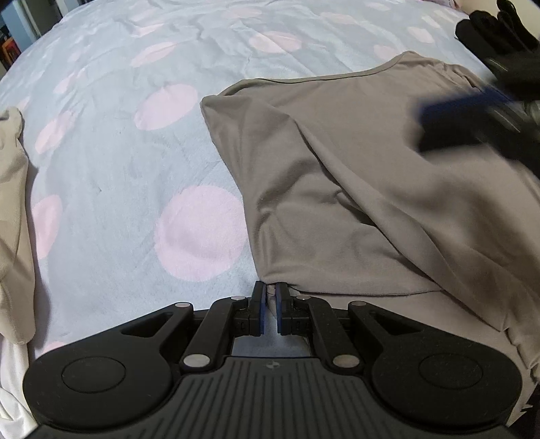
Prompt: Identify the one closer to the camera: the taupe garment seen at <356, 189> or the bedcover seen at <134, 162>.
Response: The taupe garment.

Prompt: The spot at <378, 157> — depth? [inches] No need to be exact. Write numbers in words.
Response: Eight inches.

Prompt: Say the depth of the spot at <81, 248>. [inches] No need to be exact. Write numbers in words.
Response: Seven inches.

Prompt: Which is more close to camera, the spot at <421, 306> or the spot at <118, 45>?
Response: The spot at <421, 306>.

Prompt: whats closer to the camera the spot at <406, 239> or the spot at <195, 98>
Response: The spot at <406, 239>.

Prompt: Distance of the spot at <251, 209> from the lens? [inches] No need to be exact. Write numbers in words.
Response: Seven inches.

Prompt: Measure the straight-line distance from the bedcover seen at <134, 162> to the spot at <81, 248>. [inches] No need to be exact. Write numbers in words.
Response: Four inches.

